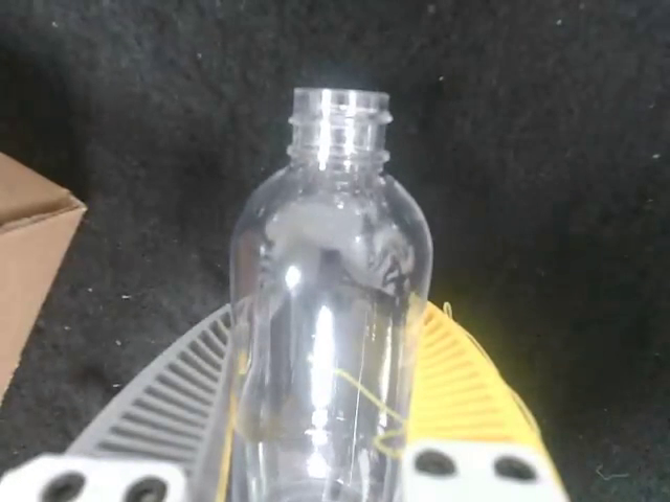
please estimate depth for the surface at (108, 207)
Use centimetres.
Roughly 12.5 centimetres.
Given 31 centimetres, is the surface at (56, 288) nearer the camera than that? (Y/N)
Y
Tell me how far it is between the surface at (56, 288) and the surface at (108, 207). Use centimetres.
About 2.9 centimetres.
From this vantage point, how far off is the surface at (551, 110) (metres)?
I'd estimate 0.110 metres.
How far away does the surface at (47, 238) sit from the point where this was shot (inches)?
Somewhere near 4.6 inches.
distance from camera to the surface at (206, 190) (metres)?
Estimated at 0.122 metres.
